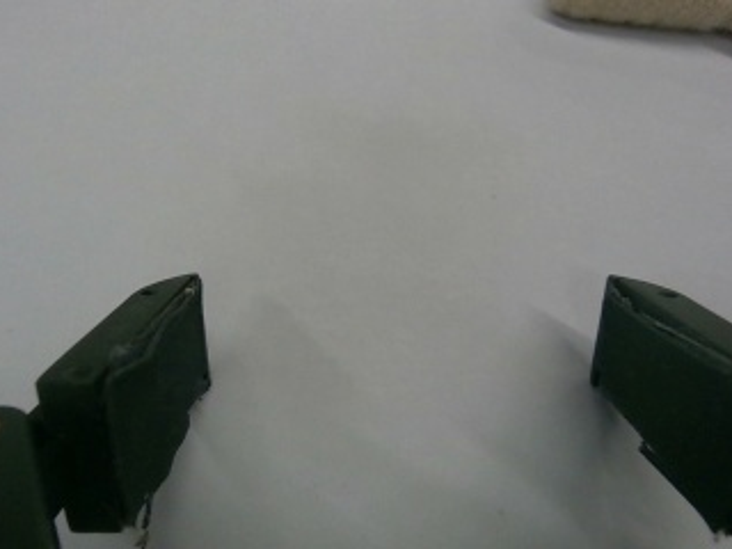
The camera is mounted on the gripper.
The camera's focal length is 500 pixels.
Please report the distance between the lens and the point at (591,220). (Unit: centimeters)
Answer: Estimated at 12.4 centimeters.
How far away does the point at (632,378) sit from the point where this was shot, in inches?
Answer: Somewhere near 3.2 inches.
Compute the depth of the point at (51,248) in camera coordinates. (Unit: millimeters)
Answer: 117 millimeters from the camera.
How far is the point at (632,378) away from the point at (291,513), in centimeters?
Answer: Just about 6.4 centimeters.
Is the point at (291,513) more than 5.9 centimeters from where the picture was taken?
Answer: yes
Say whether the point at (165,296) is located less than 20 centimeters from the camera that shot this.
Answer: yes
